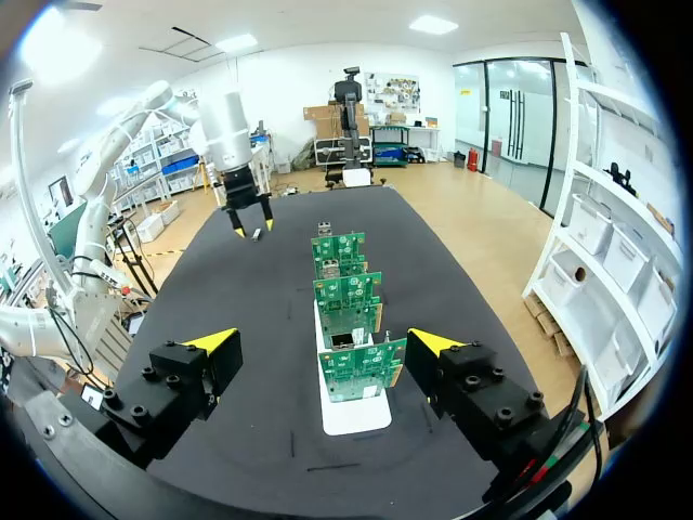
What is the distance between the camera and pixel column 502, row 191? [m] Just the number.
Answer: 2.751
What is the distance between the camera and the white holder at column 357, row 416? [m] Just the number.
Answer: 0.217
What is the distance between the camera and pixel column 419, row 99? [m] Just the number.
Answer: 3.609
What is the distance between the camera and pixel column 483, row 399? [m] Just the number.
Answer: 0.046
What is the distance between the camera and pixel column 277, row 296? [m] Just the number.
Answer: 0.404
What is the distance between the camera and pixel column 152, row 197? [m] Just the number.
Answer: 3.862
